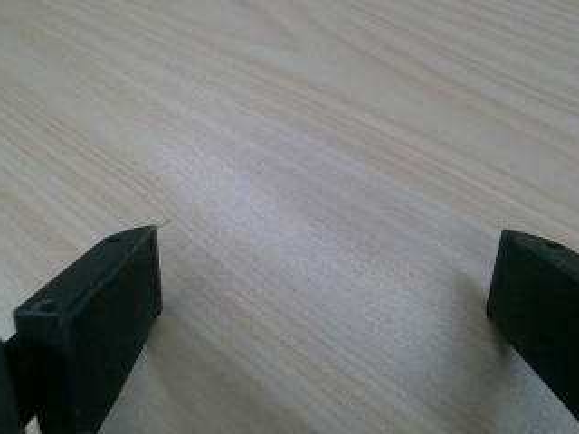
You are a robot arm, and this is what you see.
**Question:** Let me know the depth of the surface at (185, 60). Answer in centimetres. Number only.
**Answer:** 14.4

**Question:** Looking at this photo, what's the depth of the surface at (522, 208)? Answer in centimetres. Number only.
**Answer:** 11.6

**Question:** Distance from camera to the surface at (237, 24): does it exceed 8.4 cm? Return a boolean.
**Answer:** True

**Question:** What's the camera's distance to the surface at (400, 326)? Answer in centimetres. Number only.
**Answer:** 9.9

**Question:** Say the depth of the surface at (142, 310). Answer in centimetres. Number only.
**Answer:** 7.6

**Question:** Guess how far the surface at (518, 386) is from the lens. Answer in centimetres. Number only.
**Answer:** 9.3

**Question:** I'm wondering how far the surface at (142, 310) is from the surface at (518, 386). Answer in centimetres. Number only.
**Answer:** 8.7

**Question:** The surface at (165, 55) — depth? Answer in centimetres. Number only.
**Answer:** 14.5

